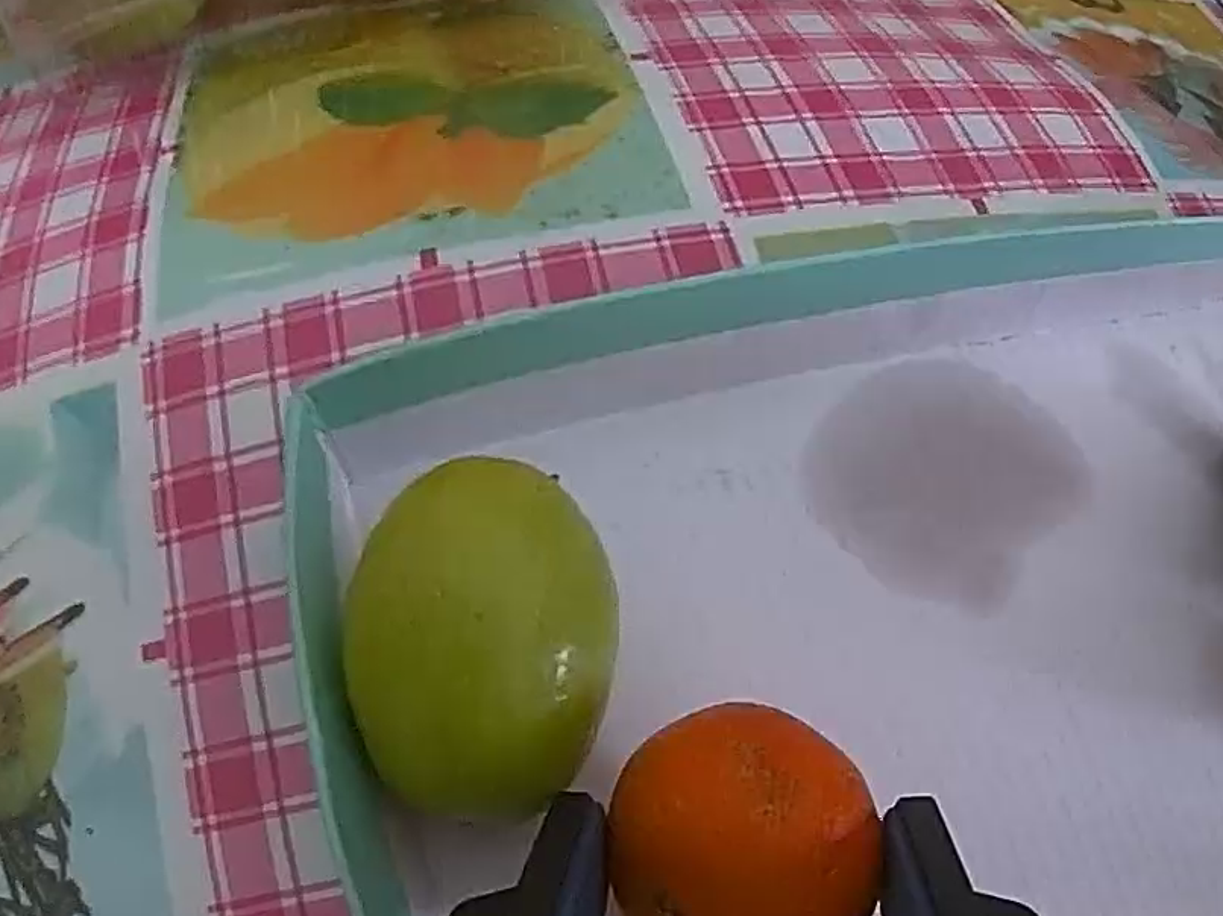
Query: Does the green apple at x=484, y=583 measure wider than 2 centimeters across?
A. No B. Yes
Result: B.
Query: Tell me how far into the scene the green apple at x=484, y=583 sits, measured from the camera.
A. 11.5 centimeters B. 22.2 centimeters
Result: A.
